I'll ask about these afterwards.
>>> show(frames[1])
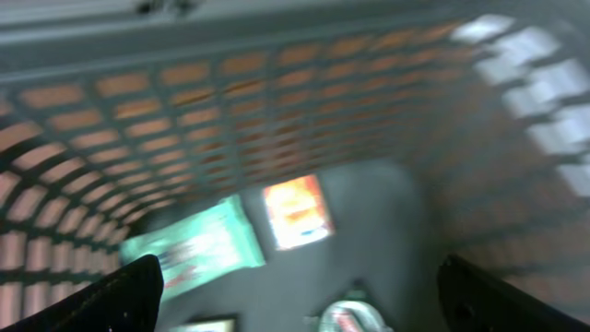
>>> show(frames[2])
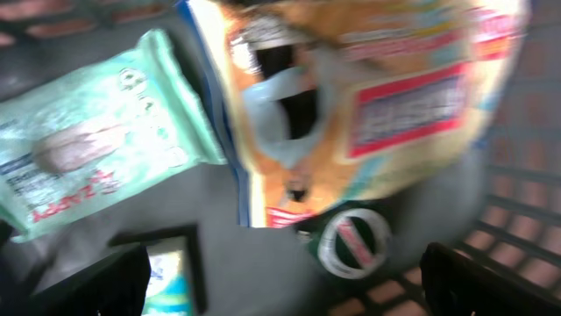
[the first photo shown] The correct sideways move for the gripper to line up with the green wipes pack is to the left.
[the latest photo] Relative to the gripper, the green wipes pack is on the left.
